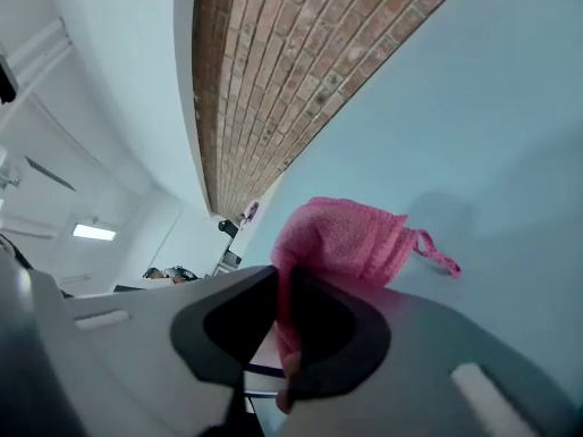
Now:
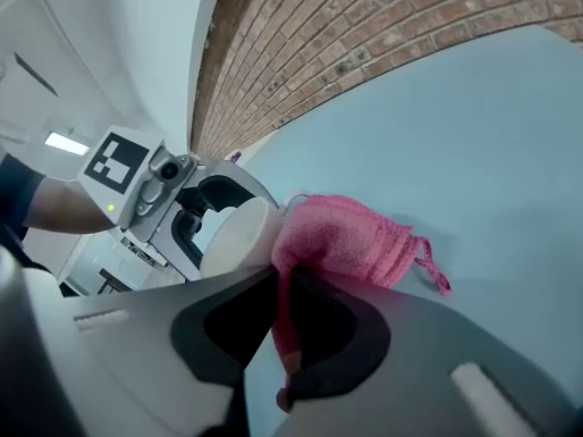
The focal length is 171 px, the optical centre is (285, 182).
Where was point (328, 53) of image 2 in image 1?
[304, 89]
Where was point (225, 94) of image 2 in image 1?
[227, 154]
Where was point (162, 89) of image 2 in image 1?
[170, 164]
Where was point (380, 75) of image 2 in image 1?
[357, 90]
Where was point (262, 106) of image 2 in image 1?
[263, 154]
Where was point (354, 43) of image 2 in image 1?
[323, 71]
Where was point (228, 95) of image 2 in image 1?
[231, 154]
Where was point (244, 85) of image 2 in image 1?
[241, 142]
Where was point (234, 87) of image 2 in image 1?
[233, 146]
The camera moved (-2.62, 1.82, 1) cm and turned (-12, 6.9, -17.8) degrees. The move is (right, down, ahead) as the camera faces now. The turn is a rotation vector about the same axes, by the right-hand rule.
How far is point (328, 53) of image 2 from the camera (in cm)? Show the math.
In image 1: (304, 89)
Lens distortion: too large to triangulate
Estimated depth ≈ 51.7 cm
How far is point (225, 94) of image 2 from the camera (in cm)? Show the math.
In image 1: (227, 154)
Lens distortion: too large to triangulate
Estimated depth ≈ 111.7 cm
